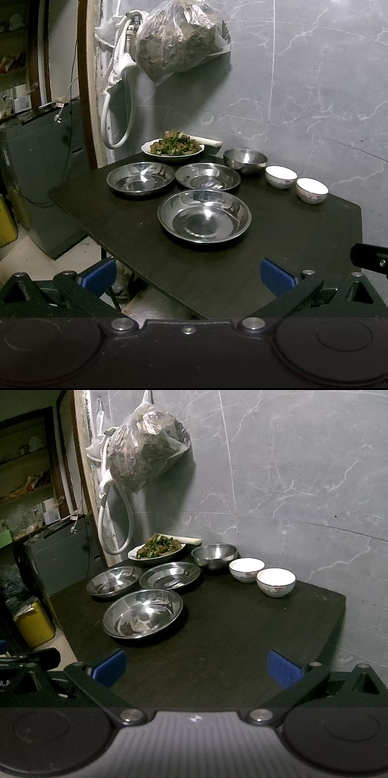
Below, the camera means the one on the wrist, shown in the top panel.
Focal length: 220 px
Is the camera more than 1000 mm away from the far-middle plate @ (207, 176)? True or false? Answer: False.
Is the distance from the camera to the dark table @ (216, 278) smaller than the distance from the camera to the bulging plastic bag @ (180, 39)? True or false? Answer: True.
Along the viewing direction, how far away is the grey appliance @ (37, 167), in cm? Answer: Estimated at 94.9 cm.
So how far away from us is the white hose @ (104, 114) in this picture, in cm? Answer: I'd estimate 69.8 cm.
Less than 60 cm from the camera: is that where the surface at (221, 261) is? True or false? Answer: True.
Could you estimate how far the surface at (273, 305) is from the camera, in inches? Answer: 2.6 in from the camera.
